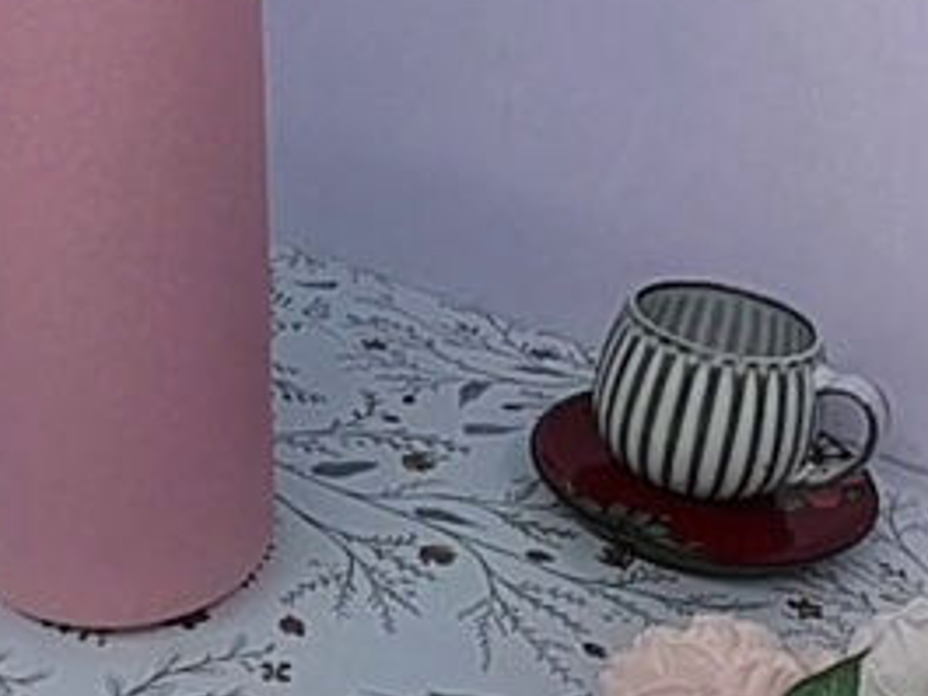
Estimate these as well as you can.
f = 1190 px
Which side of the frame, right or left, holds the pink vase?
[A] right [B] left
B
If a text caption were centered exactly between the pink vase and the grey striped mug, on which side of the caption would the pink vase be: right or left?
[A] right [B] left
B
